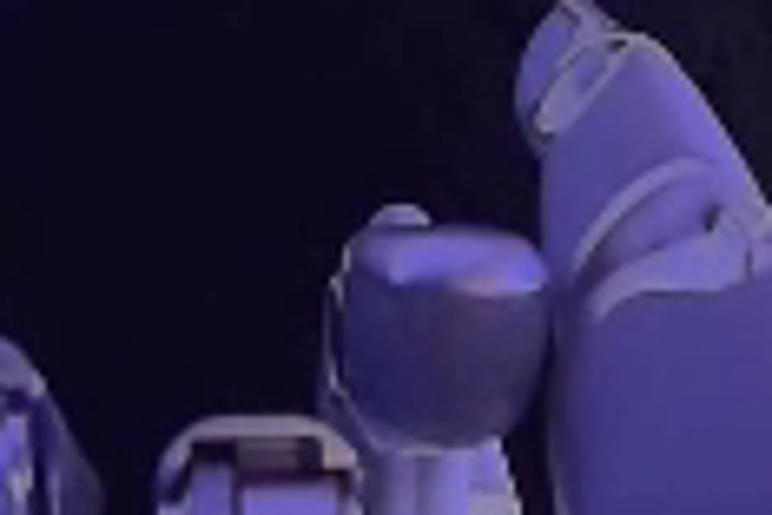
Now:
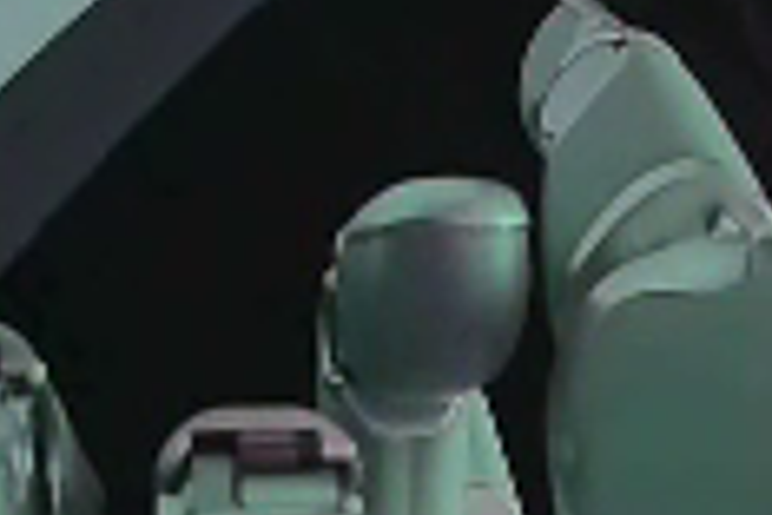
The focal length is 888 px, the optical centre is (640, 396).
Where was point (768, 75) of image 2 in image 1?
out of view
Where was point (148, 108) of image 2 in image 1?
out of view
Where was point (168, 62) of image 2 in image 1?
out of view
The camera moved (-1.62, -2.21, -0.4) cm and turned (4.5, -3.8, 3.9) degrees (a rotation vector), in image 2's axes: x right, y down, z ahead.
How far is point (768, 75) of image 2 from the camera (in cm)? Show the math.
Same point in image 1: out of view, so can't triangulate
Depth ≈ 99.7 cm
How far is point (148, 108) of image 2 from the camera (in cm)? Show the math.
Same point in image 1: out of view, so can't triangulate
Depth ≈ 34.1 cm
